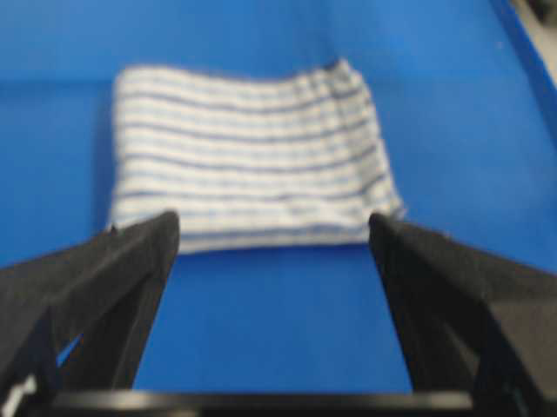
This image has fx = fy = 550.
I'd like the distance from the camera to the point at (501, 84). I need it in millimeters. Leave out the unit. Answer: 456
Which object lies further away from the lens, the point at (291, 59) or the point at (552, 233)? Answer: point at (291, 59)
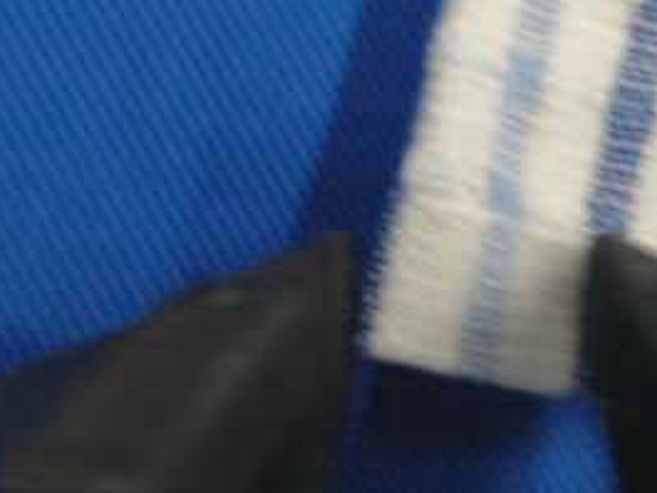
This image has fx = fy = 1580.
I'd like the distance from the camera to the point at (650, 241). I need it in millimeters. Leave out the unit. Answer: 169
Which object lies further away from the lens, the point at (241, 241) or the point at (122, 360)? Answer: point at (241, 241)
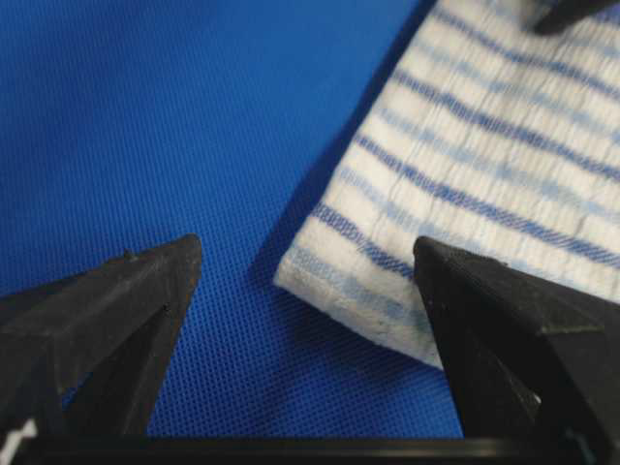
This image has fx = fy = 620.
I'd like the distance from the camera to the point at (358, 166). I need it in millimeters. Leave out the unit. Answer: 177
Which object lies further away from the lens, the point at (119, 297) or the point at (596, 182)? Answer: point at (596, 182)
